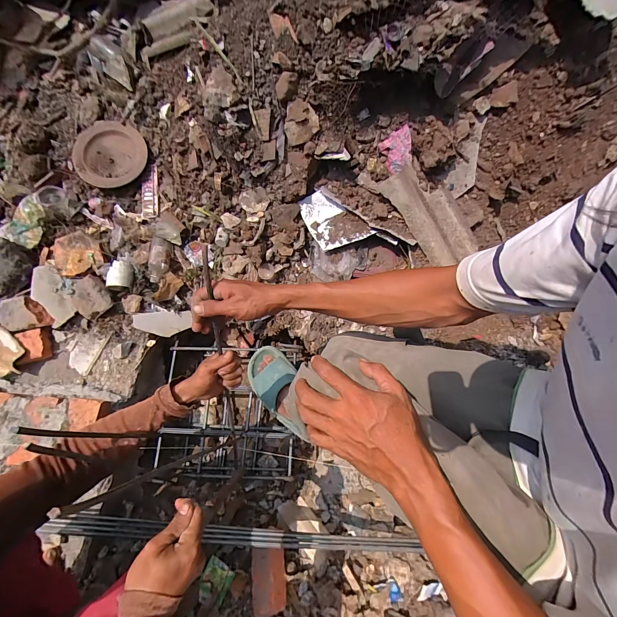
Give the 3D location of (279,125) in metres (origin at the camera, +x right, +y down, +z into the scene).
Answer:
(-0.065, -0.417, 0.686)

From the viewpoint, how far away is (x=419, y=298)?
0.419m

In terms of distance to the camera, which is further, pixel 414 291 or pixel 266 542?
pixel 266 542

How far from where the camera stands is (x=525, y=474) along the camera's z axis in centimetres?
37.4

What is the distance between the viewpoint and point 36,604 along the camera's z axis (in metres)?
0.529

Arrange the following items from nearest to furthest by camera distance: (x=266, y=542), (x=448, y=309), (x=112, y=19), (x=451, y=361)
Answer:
(x=448, y=309) → (x=451, y=361) → (x=266, y=542) → (x=112, y=19)

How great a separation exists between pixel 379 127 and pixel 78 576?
1236mm

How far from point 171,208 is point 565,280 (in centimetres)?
87.5

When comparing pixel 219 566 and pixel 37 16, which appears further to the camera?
pixel 37 16

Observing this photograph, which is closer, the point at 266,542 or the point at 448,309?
the point at 448,309

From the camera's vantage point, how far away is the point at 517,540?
315mm

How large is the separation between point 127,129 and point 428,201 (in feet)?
2.721

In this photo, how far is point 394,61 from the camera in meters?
0.594

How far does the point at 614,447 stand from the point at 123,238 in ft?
3.273

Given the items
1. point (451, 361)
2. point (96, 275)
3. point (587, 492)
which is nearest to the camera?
point (587, 492)

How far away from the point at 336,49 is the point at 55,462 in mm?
933

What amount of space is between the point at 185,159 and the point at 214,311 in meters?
0.568

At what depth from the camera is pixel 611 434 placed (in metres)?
0.215

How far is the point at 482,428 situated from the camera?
0.432 metres

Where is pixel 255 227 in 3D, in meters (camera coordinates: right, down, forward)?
(-0.136, -0.206, 0.768)

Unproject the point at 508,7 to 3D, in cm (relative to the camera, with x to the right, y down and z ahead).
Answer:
(40.3, -60.5, 60.6)

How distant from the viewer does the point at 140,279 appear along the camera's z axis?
0.826 m

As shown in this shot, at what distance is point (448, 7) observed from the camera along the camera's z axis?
58.2cm
